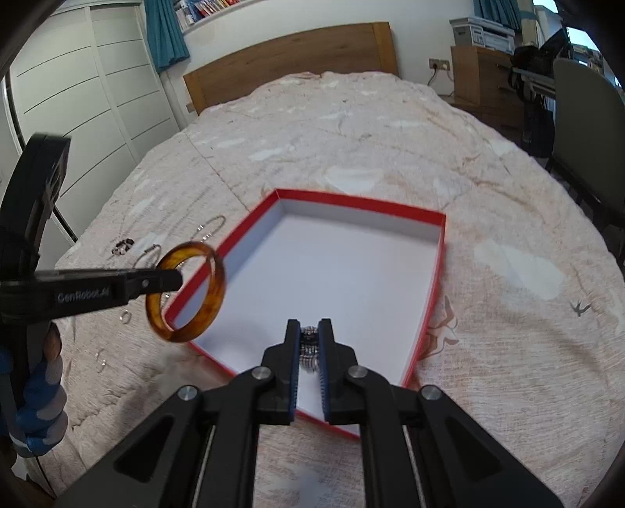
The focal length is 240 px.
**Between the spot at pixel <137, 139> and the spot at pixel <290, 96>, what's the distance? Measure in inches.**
44.9 in

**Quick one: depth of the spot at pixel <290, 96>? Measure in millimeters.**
998 mm

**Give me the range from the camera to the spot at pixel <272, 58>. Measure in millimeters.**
1204 mm

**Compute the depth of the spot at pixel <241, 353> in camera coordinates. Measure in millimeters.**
197 mm

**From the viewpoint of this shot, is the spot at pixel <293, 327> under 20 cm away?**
yes

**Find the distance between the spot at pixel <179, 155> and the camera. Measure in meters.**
0.794 m

